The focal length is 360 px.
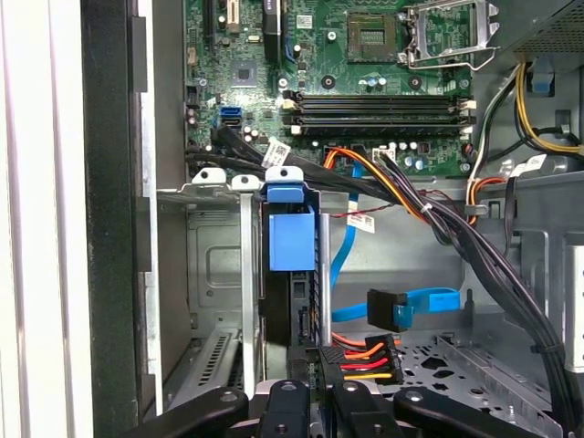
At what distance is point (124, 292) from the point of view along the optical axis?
0.149 metres

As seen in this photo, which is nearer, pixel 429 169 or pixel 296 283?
pixel 296 283

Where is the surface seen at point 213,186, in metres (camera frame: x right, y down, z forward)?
(-0.036, -0.017, 0.168)

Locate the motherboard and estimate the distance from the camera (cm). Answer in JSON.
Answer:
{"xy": [365, 74], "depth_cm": 31.0}

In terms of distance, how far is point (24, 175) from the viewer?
319 mm

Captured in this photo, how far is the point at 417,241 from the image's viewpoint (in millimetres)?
334

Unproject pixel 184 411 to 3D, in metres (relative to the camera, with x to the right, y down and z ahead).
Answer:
(-0.029, 0.051, 0.097)

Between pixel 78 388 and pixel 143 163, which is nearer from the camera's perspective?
pixel 143 163

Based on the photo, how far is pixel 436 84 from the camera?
31.3cm

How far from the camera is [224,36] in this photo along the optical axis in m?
0.303

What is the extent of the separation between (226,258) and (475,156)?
0.235 meters

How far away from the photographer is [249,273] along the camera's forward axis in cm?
17.0

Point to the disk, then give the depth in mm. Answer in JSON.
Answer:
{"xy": [292, 241], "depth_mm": 168}

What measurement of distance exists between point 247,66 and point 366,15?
112 millimetres

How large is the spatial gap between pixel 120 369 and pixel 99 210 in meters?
0.067

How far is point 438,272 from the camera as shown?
335 mm

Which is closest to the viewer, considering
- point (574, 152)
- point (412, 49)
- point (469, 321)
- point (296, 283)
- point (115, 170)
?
point (115, 170)

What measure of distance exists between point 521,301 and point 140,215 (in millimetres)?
213

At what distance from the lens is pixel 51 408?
0.324m
